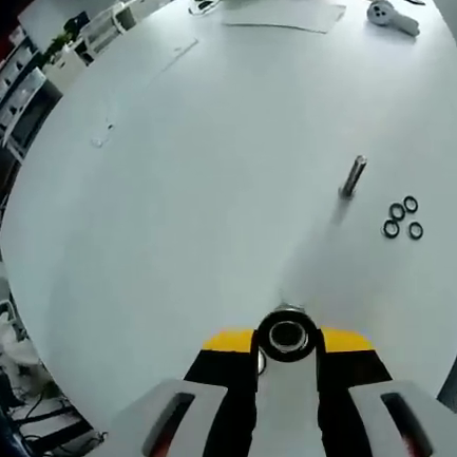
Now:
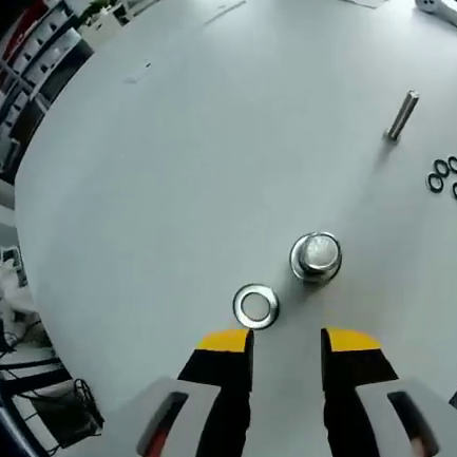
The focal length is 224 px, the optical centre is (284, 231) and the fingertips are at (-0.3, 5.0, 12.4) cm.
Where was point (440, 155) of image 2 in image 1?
[396, 199]
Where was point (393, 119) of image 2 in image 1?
[345, 180]
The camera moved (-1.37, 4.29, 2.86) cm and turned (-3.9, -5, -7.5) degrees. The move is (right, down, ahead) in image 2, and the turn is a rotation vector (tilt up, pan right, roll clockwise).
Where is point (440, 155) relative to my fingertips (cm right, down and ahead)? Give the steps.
Match in image 1: (396, 199)
Lens distortion: too large to triangulate
Depth by eye ≈ 17.5 cm
Right of the camera ≈ 15.6 cm
Down from the camera ≈ -7.6 cm
Offset = (right, down, depth) − fingertips = (15.6, -7.6, 17.5) − (-0.3, 5.0, 12.4) = (15.9, -12.6, 5.1) cm
Between the fingers? no
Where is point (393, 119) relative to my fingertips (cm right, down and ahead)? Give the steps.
Match in image 1: (345, 180)
Lens distortion: too large to triangulate
Depth by eye ≈ 18.6 cm
Right of the camera ≈ 10.9 cm
Down from the camera ≈ -11.2 cm
Offset = (right, down, depth) − fingertips = (10.9, -11.2, 18.6) − (-0.3, 5.0, 12.4) = (11.2, -16.2, 6.2) cm
Between the fingers? no
